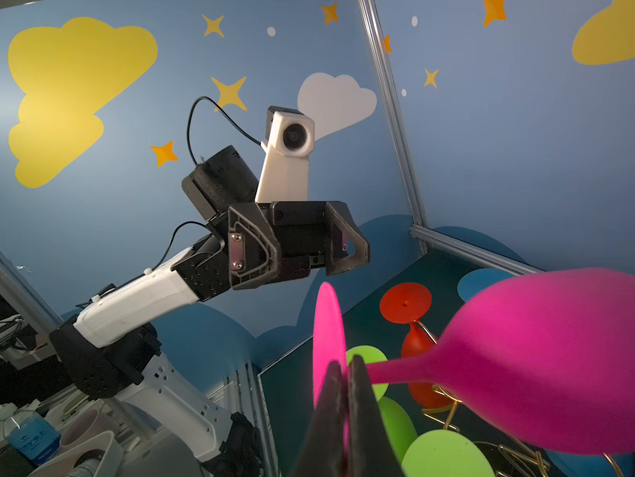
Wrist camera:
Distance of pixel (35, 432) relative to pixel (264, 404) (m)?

0.599 m or so.

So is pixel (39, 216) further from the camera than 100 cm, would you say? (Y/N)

N

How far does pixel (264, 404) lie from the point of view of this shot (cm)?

74.5 cm, roughly.

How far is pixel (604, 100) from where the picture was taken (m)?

Looks like 0.374 m.

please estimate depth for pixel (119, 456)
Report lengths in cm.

77.9 cm or so.

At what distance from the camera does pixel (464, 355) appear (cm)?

11.9 cm from the camera.

